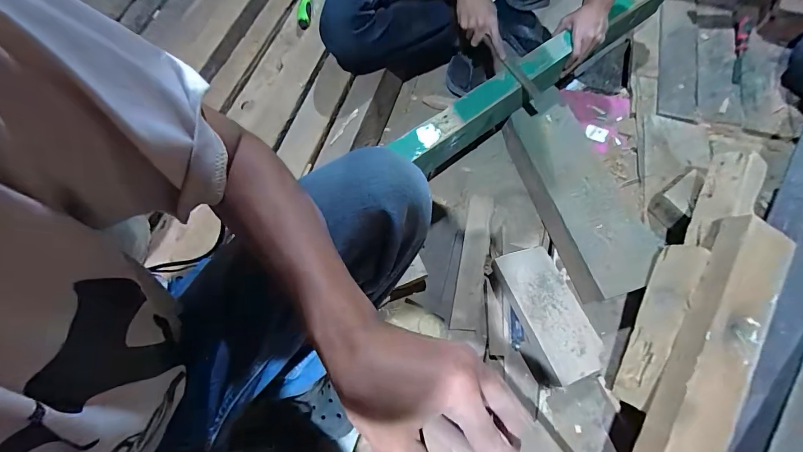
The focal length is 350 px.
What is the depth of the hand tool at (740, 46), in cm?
96.6
